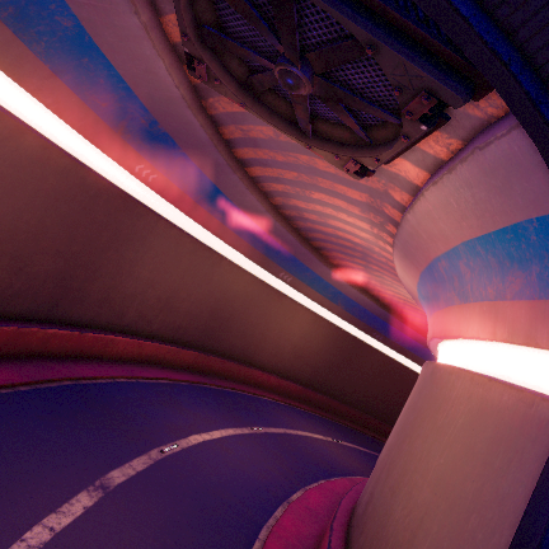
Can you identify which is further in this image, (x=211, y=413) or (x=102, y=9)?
(x=211, y=413)

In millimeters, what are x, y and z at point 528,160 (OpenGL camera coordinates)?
(4117, 1846, -6187)

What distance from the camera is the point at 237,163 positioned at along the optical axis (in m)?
18.4

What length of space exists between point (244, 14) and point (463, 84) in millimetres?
4405

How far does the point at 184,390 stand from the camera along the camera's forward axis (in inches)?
943

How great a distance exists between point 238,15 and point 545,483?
960 centimetres

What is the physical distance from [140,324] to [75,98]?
44.7 ft

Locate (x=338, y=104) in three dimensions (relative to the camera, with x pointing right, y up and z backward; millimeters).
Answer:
(1451, 3793, -8786)

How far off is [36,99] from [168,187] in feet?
24.0

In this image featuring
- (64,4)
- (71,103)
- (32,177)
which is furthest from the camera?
(32,177)

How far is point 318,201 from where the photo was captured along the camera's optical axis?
770 inches

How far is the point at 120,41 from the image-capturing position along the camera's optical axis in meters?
10.6

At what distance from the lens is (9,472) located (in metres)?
10.9

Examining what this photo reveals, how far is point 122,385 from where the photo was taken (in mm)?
19931

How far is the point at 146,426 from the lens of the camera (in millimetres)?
17202

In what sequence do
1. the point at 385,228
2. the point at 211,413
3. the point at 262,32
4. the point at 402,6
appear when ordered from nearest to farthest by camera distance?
the point at 402,6, the point at 262,32, the point at 385,228, the point at 211,413

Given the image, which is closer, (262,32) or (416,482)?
(262,32)

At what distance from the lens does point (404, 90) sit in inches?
254

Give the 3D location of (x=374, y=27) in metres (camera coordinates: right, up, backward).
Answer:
(1.46, 3.61, -5.64)

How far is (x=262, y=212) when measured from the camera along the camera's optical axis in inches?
916

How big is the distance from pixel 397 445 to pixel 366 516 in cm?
220

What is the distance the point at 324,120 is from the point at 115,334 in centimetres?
1626

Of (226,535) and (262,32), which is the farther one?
(226,535)
